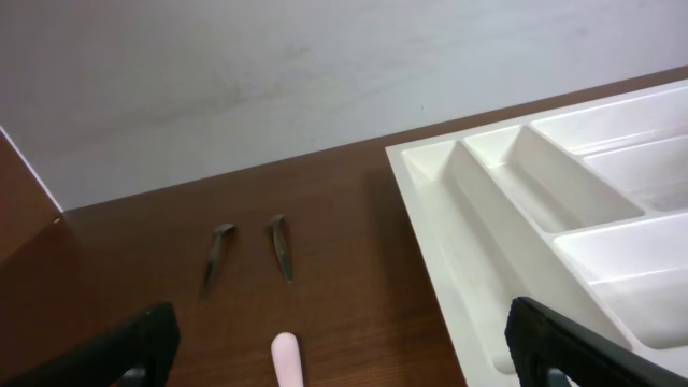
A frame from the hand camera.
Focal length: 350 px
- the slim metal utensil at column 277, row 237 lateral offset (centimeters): 8 left
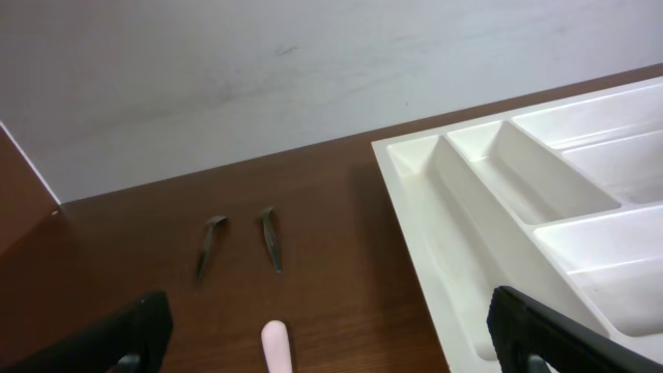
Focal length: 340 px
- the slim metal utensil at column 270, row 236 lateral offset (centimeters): 8 left
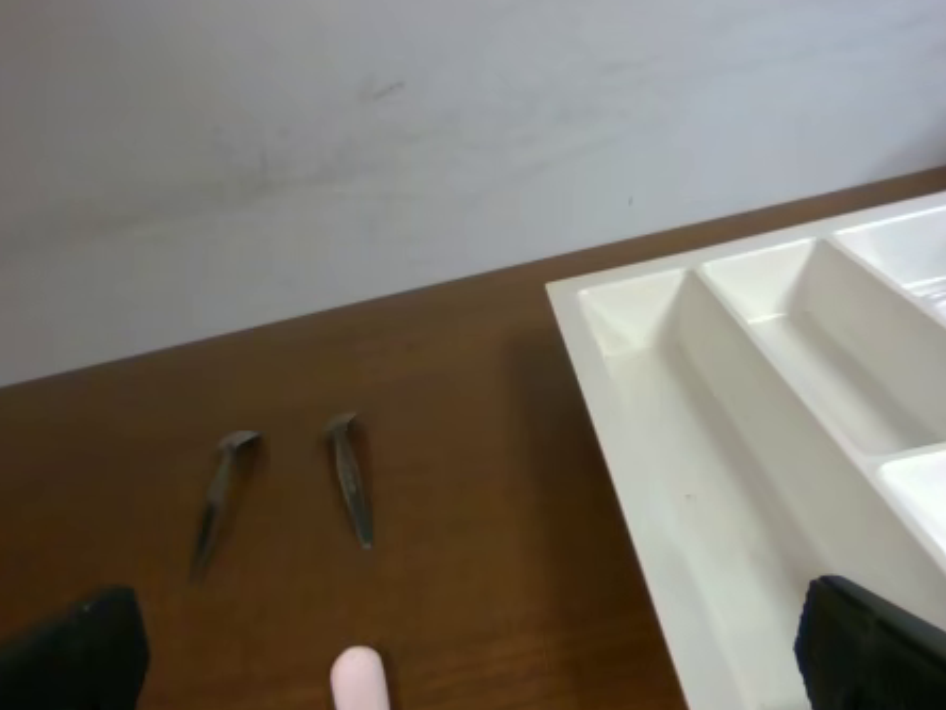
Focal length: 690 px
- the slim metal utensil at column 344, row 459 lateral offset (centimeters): 8 left
